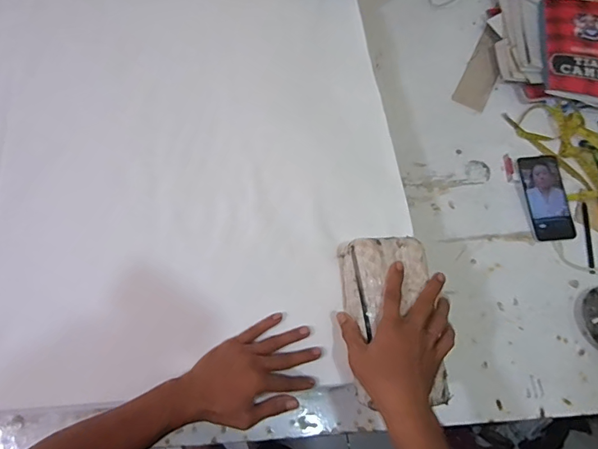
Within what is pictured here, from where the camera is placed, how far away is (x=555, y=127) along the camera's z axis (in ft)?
2.878

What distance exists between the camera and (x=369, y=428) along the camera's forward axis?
647 mm

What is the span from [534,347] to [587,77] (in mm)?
547

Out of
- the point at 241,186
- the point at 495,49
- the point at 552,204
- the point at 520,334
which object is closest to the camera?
the point at 241,186

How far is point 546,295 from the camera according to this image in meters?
0.756

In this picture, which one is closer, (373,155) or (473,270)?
(373,155)

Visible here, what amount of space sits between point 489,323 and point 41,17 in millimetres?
937

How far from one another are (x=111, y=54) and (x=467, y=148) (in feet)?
2.288

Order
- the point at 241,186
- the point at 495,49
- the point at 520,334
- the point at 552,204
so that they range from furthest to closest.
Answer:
the point at 495,49 → the point at 552,204 → the point at 520,334 → the point at 241,186

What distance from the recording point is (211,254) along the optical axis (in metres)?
0.594

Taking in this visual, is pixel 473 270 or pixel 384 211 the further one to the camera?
pixel 473 270

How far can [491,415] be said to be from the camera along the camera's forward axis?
0.673 m

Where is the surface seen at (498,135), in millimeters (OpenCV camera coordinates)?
(397, -181, 854)

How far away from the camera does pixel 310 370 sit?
1.838ft

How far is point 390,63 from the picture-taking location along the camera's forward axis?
35.49 inches

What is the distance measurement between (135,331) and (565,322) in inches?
27.77

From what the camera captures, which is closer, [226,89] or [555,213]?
[226,89]

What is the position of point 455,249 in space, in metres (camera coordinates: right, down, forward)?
(0.280, 0.045, 0.767)

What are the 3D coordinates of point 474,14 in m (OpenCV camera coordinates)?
(0.398, -0.485, 0.965)

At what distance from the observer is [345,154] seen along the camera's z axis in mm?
667

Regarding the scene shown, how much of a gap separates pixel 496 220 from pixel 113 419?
0.711 meters

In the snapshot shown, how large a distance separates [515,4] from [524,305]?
2.219 feet

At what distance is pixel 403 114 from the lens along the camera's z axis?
85.6 centimetres
